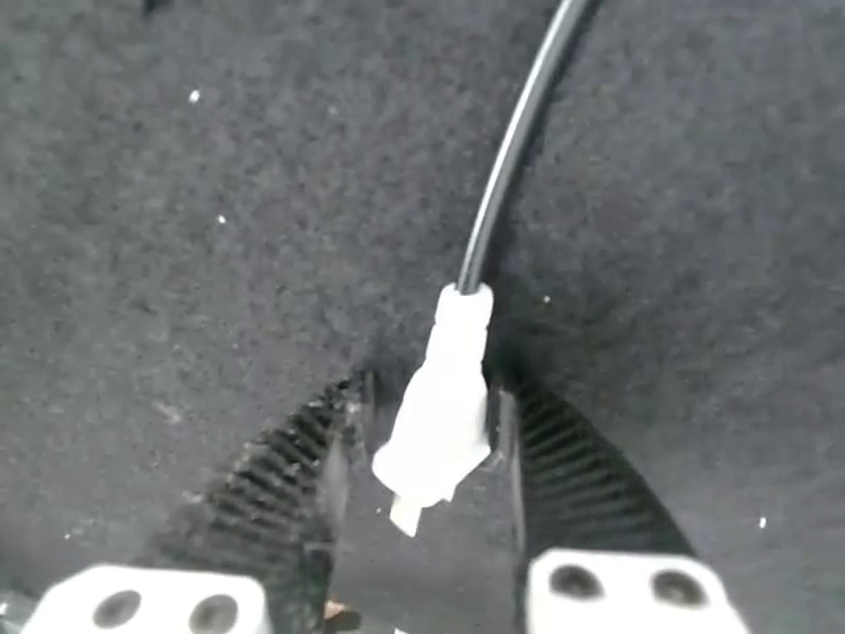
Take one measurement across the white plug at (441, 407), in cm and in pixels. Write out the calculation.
Real span ≈ 1.7 cm
Edges: (405, 393), (486, 426)
Apparent span = sqrt((486 - 405)^2 + (426 - 393)^2) = 87 px
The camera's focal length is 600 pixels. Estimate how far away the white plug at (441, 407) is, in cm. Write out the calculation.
Distance = focal length * real span / apparent span = 600 * 1.7 / 87 = 11.7 cm
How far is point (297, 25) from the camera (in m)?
0.081
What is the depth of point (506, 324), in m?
0.105
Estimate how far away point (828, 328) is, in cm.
9.8
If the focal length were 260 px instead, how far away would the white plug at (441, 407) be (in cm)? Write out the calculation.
Distance = focal length * real span / apparent span = 260 * 1.7 / 87 = 5.1 cm
